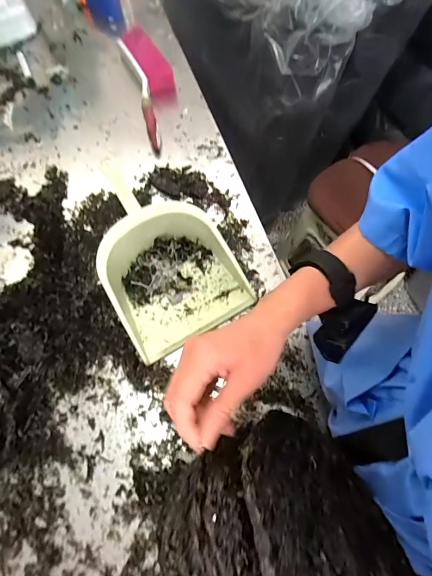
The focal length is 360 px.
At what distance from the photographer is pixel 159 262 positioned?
2.158 ft

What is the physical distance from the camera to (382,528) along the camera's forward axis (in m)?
0.328

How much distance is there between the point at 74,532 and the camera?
1.724 feet

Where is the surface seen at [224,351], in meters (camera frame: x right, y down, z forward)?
(0.007, 0.048, 0.270)

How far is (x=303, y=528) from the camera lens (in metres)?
0.253

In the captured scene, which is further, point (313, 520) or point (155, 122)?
point (155, 122)

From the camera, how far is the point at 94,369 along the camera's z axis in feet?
1.987

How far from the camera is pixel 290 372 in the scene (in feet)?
1.953

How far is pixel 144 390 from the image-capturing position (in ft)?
1.945

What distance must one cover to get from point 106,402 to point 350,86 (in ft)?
3.152

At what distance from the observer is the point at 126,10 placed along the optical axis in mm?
930

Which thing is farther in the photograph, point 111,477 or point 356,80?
point 356,80

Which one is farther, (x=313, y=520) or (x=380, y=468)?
(x=380, y=468)

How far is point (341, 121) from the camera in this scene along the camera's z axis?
3.410 ft

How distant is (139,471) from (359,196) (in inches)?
30.15

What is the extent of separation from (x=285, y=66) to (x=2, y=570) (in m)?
1.035

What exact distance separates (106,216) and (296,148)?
2.001 feet

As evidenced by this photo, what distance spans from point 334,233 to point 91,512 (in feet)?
2.512

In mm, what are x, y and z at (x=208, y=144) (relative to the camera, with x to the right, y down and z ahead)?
(-17, -306, 759)

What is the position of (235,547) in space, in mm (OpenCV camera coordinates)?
(13, 175, 240)

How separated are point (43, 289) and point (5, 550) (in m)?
0.397

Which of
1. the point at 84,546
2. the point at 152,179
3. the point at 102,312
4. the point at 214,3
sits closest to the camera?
the point at 84,546

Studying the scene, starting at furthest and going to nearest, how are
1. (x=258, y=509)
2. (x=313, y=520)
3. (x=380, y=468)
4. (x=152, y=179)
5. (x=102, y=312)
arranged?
(x=152, y=179) → (x=102, y=312) → (x=380, y=468) → (x=313, y=520) → (x=258, y=509)
